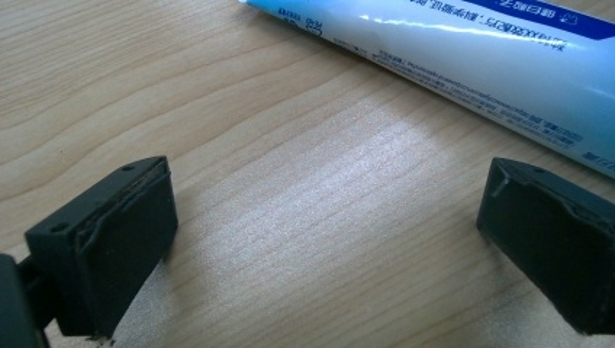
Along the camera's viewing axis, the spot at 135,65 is 12.1 cm out.
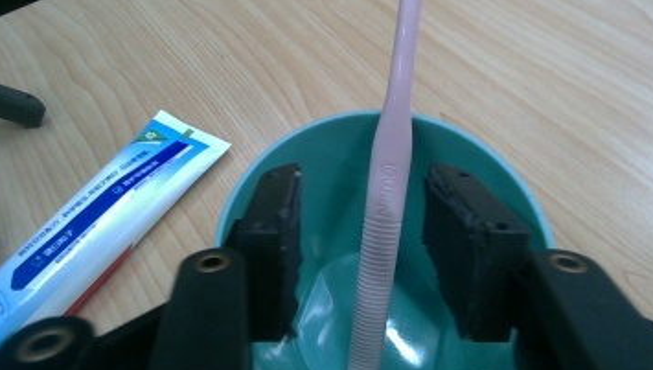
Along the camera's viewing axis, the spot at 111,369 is 6.5 cm out.
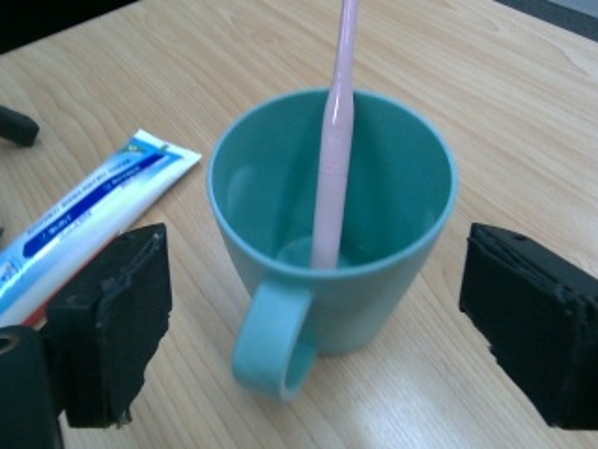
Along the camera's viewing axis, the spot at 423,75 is 33.3 cm out.
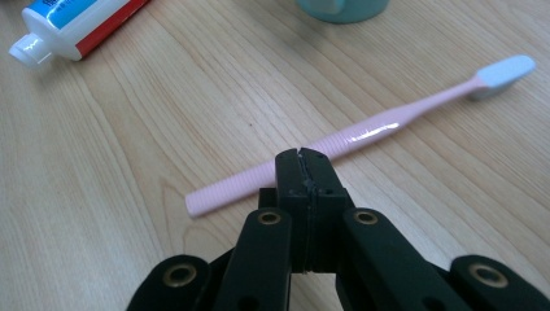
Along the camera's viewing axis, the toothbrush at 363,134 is 14.0 cm out.
